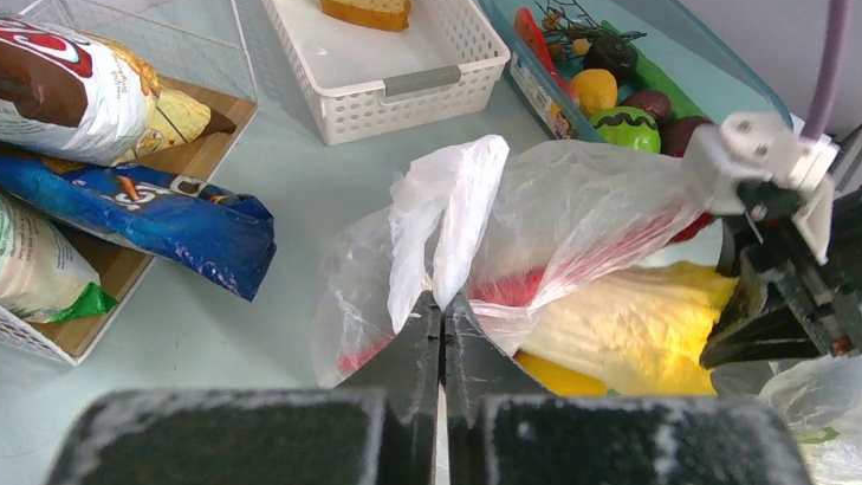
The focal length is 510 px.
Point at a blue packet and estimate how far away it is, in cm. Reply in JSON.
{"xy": [153, 211], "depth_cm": 35.1}
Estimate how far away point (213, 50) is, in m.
0.585
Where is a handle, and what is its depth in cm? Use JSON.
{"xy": [438, 77], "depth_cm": 49.4}
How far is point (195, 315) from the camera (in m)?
0.417
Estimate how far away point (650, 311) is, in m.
0.300
